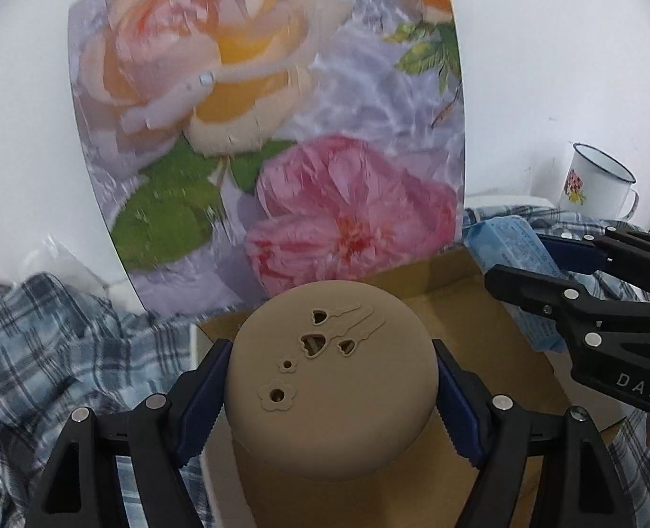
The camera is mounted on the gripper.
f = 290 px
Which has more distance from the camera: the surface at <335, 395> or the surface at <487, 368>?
The surface at <487, 368>
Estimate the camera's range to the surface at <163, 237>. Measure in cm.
About 19.5 cm
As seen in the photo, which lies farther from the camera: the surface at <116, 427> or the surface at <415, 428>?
The surface at <415, 428>
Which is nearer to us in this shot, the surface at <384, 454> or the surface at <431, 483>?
The surface at <384, 454>
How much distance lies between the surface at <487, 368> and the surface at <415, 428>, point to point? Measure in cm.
About 13.0 cm
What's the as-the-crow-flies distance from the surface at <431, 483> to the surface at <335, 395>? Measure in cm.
About 11.2 cm
